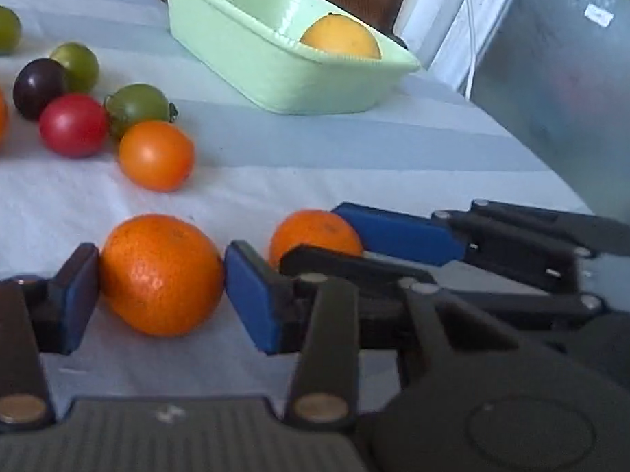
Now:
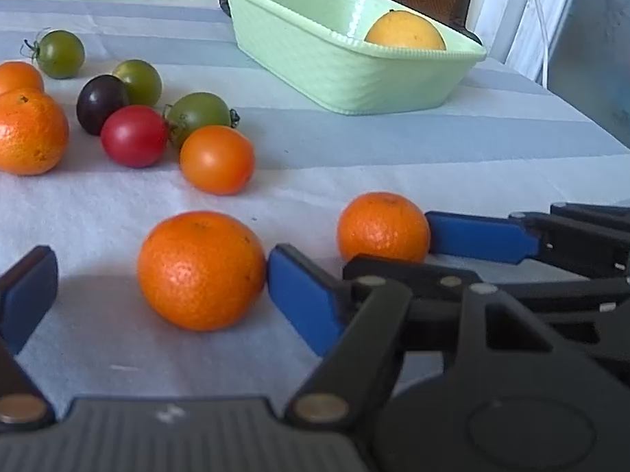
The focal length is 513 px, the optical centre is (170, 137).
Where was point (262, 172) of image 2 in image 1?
[198, 170]
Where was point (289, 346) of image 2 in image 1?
[233, 349]
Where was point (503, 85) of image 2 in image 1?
[428, 94]
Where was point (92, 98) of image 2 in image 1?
[31, 82]
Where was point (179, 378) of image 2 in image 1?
[128, 381]
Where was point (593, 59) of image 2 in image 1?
[517, 77]
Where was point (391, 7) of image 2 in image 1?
[329, 9]
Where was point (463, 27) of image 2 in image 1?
[391, 32]
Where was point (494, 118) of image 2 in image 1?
[419, 127]
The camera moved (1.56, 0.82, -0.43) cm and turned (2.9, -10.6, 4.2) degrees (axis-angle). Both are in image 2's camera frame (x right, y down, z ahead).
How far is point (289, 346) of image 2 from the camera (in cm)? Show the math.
Same point in image 1: (233, 349)
Lens distortion: too large to triangulate
Depth ≈ 15.6 cm
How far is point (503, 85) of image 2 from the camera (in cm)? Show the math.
Same point in image 1: (428, 94)
Lens distortion: too large to triangulate
Depth ≈ 45.2 cm
